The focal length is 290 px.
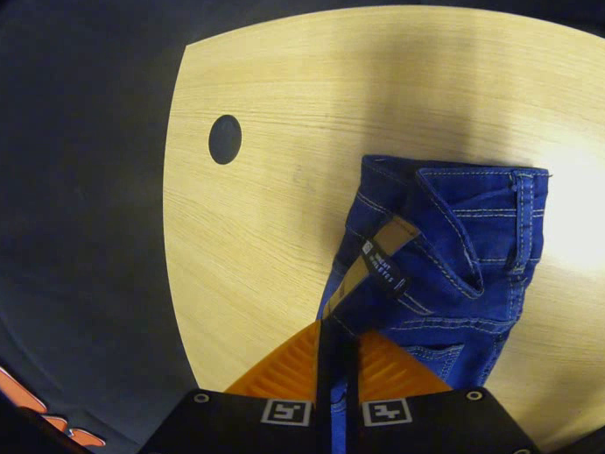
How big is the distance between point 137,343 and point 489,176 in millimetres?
501

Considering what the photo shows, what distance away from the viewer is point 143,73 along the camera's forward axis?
0.875ft

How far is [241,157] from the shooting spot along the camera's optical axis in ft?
0.844

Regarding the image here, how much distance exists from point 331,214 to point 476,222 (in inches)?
4.21

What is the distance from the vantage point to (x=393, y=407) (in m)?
0.065

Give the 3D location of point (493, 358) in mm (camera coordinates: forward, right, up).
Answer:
(140, 126, -106)

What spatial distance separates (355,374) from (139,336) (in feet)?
1.356

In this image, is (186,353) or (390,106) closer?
(390,106)

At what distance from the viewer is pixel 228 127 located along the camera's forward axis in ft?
0.861

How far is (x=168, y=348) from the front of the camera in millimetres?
428

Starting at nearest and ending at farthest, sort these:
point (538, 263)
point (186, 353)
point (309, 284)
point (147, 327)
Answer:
point (538, 263) < point (309, 284) < point (147, 327) < point (186, 353)

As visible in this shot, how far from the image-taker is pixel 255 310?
0.954ft

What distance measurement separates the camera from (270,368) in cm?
9.9

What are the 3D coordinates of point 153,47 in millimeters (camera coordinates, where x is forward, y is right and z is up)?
(259, -207, 257)

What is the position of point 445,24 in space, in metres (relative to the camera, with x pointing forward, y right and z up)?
(0.124, 0.093, 0.155)

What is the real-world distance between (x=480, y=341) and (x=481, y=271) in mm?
58

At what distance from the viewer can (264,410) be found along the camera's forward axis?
0.068 meters

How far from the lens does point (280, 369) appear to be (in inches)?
3.87

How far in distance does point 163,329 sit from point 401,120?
0.484 metres

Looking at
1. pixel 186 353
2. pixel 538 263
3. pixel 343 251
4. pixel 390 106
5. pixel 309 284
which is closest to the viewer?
pixel 538 263

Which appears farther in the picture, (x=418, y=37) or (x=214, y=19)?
(x=214, y=19)

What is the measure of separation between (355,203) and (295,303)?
12.3 centimetres
